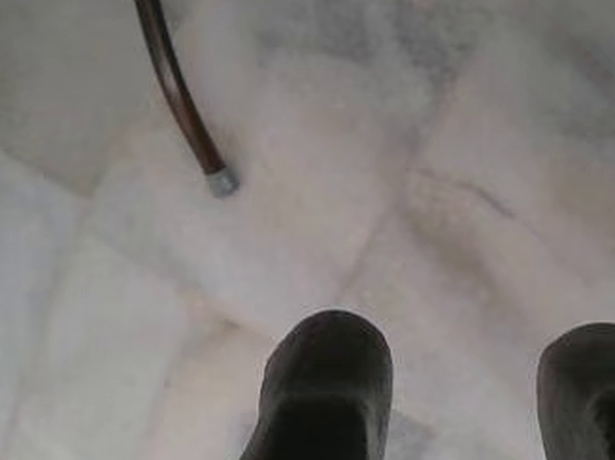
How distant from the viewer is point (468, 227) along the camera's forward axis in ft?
2.208

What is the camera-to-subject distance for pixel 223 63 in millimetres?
772

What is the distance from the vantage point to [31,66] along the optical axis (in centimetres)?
85.9

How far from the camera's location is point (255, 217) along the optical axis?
2.423 feet

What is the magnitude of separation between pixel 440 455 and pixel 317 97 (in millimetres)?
345

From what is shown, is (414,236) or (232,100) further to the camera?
(232,100)

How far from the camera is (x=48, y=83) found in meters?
0.846

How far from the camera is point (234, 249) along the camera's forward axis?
2.435ft

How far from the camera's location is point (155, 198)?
77.8cm

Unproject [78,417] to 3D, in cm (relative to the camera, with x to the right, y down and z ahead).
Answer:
(-22.4, 18.6, 77.8)

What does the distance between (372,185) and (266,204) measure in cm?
10.2

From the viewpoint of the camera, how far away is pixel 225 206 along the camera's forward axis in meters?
0.751

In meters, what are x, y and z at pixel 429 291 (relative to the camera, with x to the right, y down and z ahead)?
(0.107, 0.054, 0.676)

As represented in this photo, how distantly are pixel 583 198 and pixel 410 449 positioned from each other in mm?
267

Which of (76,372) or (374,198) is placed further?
(76,372)

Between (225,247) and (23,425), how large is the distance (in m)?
0.278
